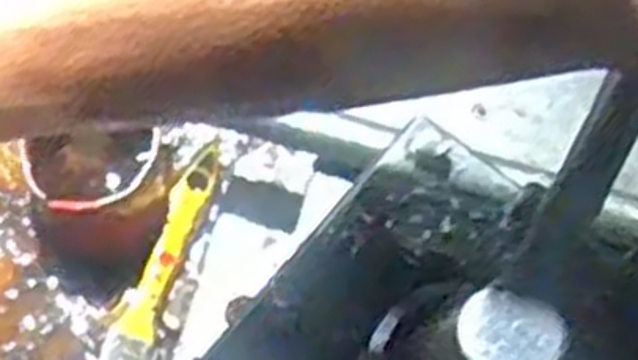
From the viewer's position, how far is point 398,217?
38.6 cm

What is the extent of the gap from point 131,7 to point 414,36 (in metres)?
0.069

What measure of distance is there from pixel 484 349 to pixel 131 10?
0.127m

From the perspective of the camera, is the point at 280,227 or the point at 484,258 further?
the point at 280,227

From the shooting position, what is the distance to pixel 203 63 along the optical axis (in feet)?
0.921

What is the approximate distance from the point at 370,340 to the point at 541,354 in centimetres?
8.2

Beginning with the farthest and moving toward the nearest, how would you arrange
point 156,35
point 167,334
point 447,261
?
1. point 167,334
2. point 447,261
3. point 156,35

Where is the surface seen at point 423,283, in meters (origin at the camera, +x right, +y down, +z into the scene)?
(0.034, 0.034, 0.379)

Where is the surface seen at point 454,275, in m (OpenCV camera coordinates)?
(0.044, 0.031, 0.379)

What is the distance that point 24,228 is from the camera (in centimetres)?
54.8

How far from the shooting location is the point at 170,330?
521 mm

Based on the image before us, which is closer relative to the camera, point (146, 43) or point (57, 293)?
point (146, 43)

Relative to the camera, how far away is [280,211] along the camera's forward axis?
531 mm

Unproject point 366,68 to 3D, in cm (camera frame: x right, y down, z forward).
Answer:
(1.2, -2.8, 28.5)

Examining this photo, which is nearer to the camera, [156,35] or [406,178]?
[156,35]

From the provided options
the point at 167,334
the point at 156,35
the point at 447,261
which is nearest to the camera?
the point at 156,35

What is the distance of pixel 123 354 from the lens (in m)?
0.514

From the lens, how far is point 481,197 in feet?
1.291

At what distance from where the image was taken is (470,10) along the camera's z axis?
0.260m

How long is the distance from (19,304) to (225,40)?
0.970 ft

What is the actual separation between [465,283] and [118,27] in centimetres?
15.5

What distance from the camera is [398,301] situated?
37.9 cm
